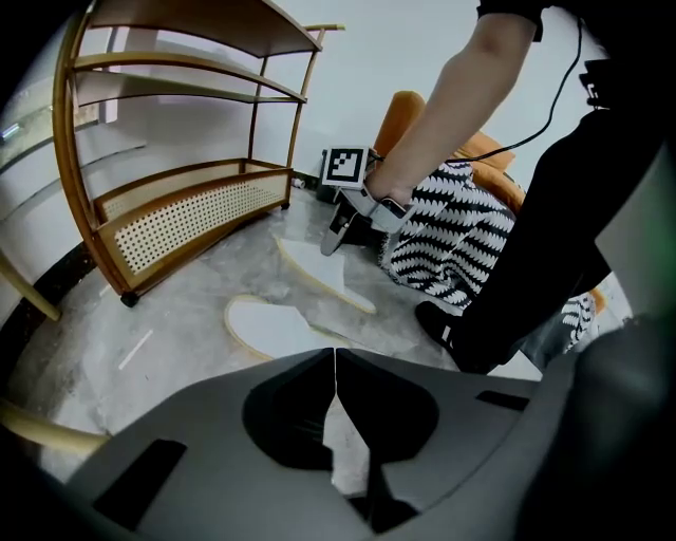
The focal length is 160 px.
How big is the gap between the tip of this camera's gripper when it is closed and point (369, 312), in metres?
0.304

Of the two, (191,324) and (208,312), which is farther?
(208,312)

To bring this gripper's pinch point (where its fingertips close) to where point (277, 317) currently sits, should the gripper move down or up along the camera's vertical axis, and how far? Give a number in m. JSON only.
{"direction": "down", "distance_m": 0.045}

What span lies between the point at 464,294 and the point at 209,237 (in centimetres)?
85.9

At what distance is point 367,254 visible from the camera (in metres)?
0.601

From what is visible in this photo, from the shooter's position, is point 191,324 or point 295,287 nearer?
point 191,324

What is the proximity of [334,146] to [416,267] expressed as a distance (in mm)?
504

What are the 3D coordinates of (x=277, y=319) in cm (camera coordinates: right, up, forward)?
(-11.9, -10.2, 30.6)

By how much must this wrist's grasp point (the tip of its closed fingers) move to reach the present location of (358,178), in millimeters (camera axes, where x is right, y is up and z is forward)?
(24, 183, 95)

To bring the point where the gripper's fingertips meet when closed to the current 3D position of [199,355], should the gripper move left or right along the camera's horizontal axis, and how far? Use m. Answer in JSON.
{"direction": "left", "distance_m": 0.252}

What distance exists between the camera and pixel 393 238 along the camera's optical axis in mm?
453

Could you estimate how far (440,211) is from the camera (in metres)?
0.389

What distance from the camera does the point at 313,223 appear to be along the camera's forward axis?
2.206ft

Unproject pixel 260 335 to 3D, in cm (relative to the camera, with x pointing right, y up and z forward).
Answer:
(-14.0, -12.3, 26.9)

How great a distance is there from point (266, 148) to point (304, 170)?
29.3 centimetres

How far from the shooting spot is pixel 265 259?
0.437 metres

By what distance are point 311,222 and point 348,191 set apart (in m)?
0.484

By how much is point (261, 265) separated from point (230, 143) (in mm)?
612

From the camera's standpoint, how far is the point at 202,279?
32.3cm

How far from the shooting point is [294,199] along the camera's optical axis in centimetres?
83.7

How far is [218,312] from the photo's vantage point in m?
0.284

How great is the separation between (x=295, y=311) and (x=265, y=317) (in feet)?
0.213

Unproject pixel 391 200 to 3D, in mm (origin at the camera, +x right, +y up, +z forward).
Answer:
(84, 105, 222)

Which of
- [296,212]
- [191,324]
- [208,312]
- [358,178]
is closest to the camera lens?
[358,178]

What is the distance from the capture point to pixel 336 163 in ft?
0.696

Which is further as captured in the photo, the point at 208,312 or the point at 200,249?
the point at 200,249

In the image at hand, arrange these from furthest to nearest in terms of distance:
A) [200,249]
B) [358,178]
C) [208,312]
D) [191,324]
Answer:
[200,249] > [208,312] > [191,324] > [358,178]
